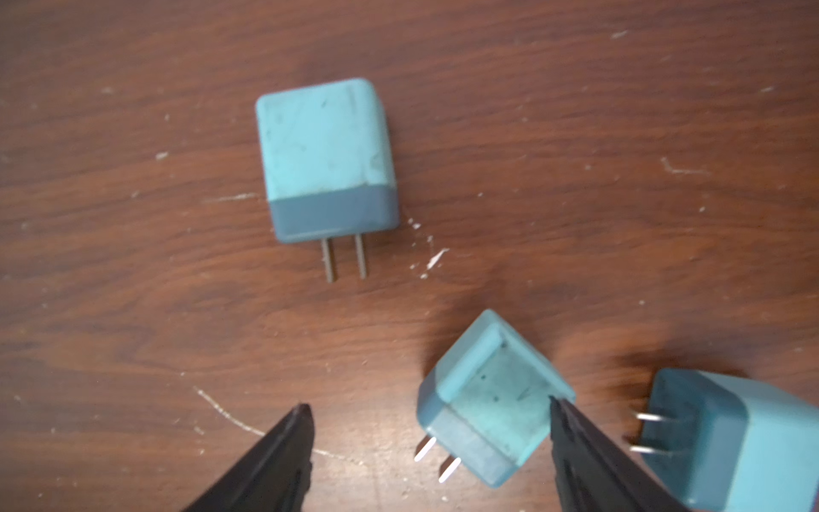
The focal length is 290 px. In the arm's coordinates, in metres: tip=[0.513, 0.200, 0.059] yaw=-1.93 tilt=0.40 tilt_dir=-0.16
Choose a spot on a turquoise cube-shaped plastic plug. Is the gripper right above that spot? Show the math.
Turquoise cube-shaped plastic plug: pixel (491, 398)
Spot straight below the gripper: (431, 409)
Offset right in the picture ≈ 0.021 m
Offset up in the picture ≈ 0.005 m
Picture right, in the arm's axes = (cos(yaw), sin(yaw)) = (cos(-1.93), sin(-1.93)) = (-0.352, -0.936)
Picture up, in the arm's axes = (-sin(yaw), cos(yaw)) = (0.936, -0.352)
Move = offset right × picture right + offset up × picture up = 0.021 × (-0.352, -0.936) + 0.005 × (0.936, -0.352) = (-0.003, -0.021) m
Goal = tip + move = (0.513, 0.200) + (-0.003, -0.021) = (0.510, 0.179) m
Length of the move = √((-0.003)² + (-0.021)²) = 0.021 m
Lined up (within 0.02 m)? 0.021 ≥ 0.02, so no
